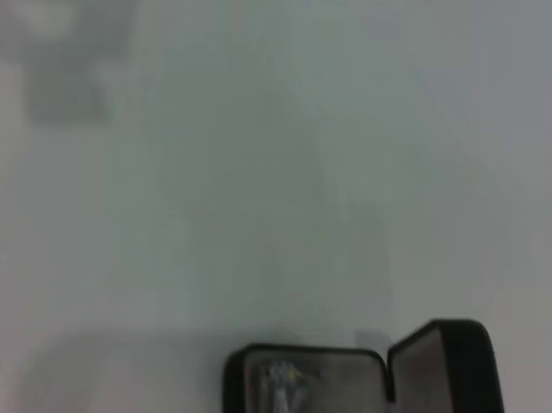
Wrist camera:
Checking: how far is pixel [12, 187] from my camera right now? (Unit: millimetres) Roughly 239 mm from the viewpoint.
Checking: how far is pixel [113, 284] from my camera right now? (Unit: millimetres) Roughly 248 mm from the viewpoint.
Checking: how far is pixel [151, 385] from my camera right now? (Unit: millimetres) Roughly 245 mm from the viewpoint.
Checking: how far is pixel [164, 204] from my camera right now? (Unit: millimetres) Roughly 267 mm from the viewpoint.
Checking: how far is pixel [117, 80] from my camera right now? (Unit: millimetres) Roughly 273 mm from the viewpoint.
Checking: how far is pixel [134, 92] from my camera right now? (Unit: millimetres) Roughly 275 mm from the viewpoint.
